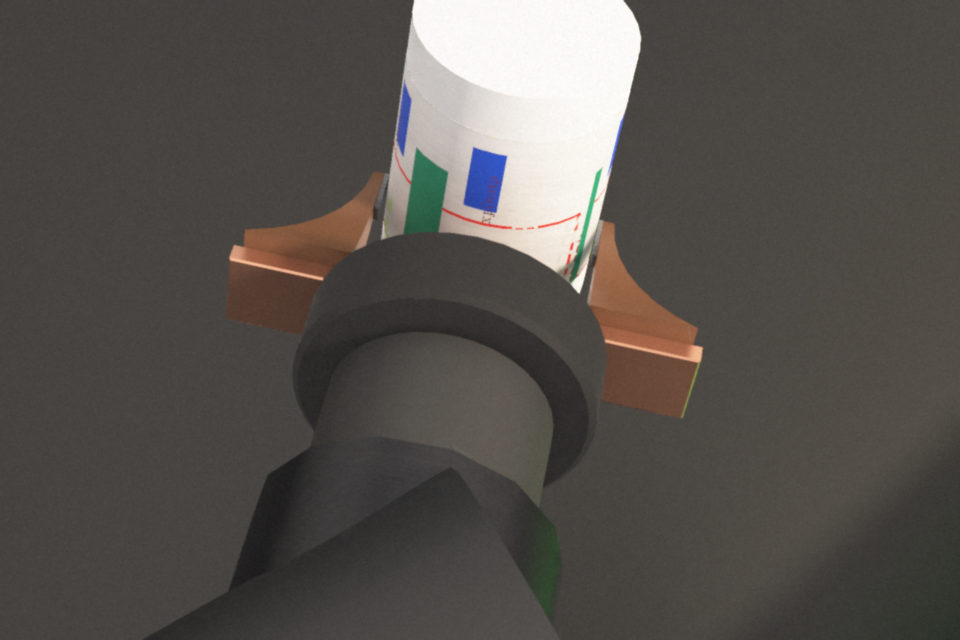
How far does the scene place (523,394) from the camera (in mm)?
502

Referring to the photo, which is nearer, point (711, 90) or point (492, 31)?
point (492, 31)

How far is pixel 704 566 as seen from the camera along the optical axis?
87.0 centimetres

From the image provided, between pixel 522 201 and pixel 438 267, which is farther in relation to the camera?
pixel 522 201

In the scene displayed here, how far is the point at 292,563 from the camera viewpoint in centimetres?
43.7

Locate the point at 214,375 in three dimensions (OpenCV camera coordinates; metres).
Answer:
(-0.120, 0.025, 0.892)

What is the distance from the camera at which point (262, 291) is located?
1.782 feet

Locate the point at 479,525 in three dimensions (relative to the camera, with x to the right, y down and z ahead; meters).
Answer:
(0.000, 0.043, 0.415)

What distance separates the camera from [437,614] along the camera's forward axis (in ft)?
1.33

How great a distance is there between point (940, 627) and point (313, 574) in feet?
1.65

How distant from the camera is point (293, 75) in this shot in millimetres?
922

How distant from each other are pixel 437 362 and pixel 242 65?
45.9cm

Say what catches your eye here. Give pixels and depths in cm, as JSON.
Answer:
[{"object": "bottle", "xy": [512, 123], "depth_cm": 52.4}]

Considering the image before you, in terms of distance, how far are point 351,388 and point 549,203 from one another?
8.6 centimetres

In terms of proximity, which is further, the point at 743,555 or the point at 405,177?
the point at 743,555

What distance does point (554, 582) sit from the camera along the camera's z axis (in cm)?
47.7

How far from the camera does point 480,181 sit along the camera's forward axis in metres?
0.54

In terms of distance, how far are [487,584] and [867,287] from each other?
523 millimetres
